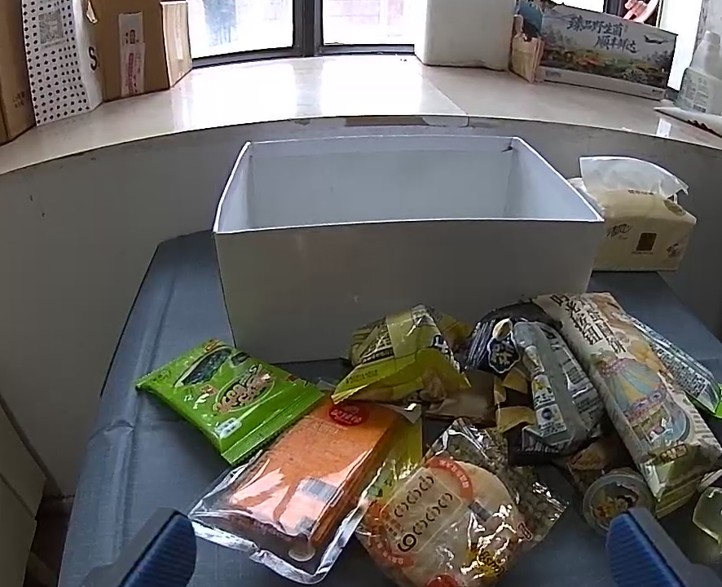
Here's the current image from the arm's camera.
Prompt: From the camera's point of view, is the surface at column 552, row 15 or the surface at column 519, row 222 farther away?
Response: the surface at column 552, row 15

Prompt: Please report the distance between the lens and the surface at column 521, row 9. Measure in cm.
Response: 79.2 cm

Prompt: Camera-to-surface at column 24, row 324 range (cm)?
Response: 62.0 cm

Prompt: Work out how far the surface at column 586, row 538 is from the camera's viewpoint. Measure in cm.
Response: 25.8 cm

